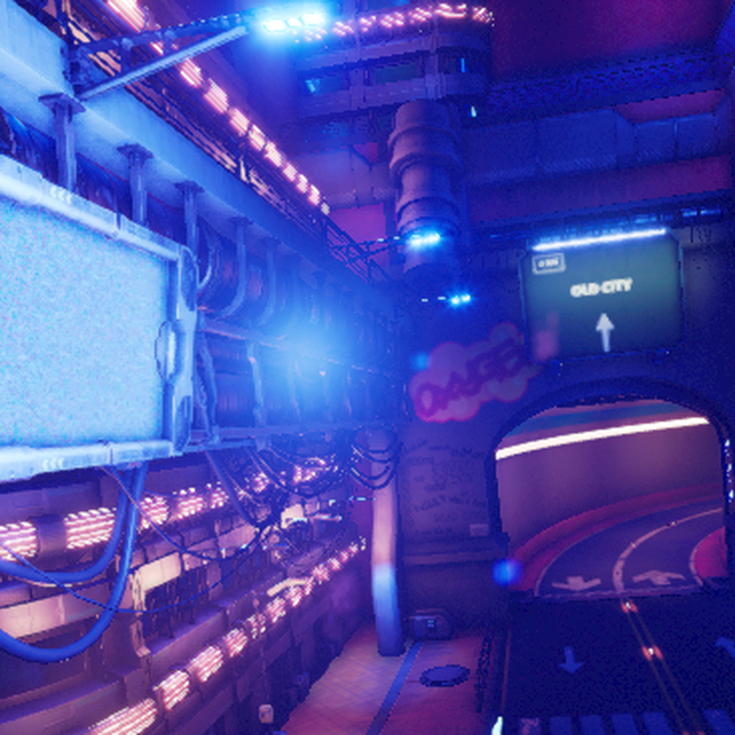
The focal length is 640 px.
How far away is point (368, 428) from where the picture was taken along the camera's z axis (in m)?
24.7

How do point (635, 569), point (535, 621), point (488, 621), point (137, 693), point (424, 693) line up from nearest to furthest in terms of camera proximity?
point (137, 693), point (424, 693), point (488, 621), point (535, 621), point (635, 569)

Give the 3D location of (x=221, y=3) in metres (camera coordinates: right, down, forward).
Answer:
(-6.52, -16.96, 34.45)

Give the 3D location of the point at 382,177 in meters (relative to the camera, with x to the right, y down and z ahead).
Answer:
(1.07, -9.75, 35.72)

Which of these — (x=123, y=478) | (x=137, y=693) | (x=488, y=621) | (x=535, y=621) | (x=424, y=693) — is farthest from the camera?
(x=535, y=621)

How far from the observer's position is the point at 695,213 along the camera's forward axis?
32.5 metres

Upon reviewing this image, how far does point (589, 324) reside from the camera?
30434 millimetres

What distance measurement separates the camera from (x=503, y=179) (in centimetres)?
3441

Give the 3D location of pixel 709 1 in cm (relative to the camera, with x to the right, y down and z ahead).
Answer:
(2151, -2259, 4070)

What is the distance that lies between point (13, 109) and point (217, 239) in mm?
4108

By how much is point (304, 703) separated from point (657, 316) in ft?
76.6

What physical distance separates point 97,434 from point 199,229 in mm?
5319

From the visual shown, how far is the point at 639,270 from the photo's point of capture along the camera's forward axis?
1183 inches

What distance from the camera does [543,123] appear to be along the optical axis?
1329 inches

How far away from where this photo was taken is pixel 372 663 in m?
27.9

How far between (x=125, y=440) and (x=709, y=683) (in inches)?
896

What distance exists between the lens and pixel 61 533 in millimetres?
14319

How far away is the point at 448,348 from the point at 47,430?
26179 mm

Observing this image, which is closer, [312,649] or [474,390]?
[312,649]

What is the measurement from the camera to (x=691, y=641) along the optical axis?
25403 millimetres

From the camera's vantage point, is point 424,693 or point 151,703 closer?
point 151,703

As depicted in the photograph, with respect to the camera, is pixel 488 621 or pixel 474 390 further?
pixel 474 390

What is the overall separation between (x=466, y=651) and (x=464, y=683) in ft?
11.7
